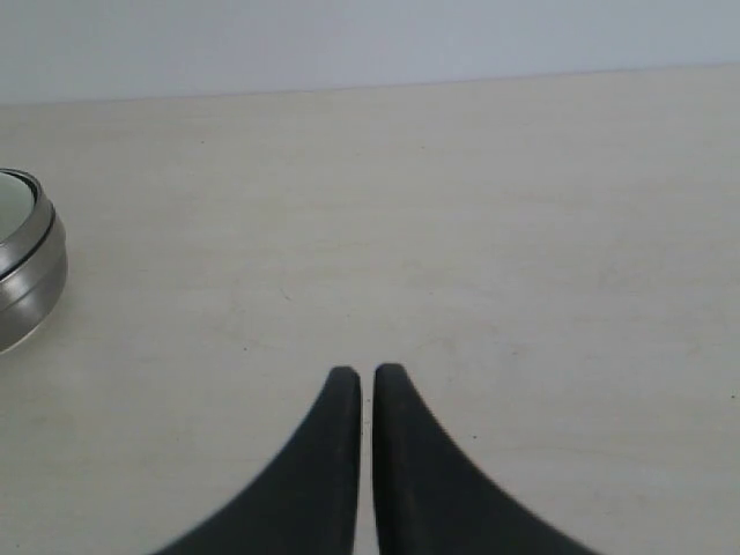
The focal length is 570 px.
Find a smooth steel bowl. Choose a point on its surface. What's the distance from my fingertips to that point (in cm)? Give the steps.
Where the fingertips would meet: pixel (365, 405), depth ~ 12.0 cm
Smooth steel bowl: pixel (35, 251), depth ~ 35.4 cm
Forward = object depth - fingertip depth = 35.4 - 12.0 = 23.4 cm
Right of the fingertips ~ -20.5 cm
Down from the fingertips ~ -3.4 cm
Total distance = sqrt(forward**2 + right**2 + down**2) = sqrt(23.4**2 + (-20.5)**2 + (-3.4)**2) = 31.3 cm
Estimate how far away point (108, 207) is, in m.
0.503
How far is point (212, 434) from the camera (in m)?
0.307
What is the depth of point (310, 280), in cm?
39.9
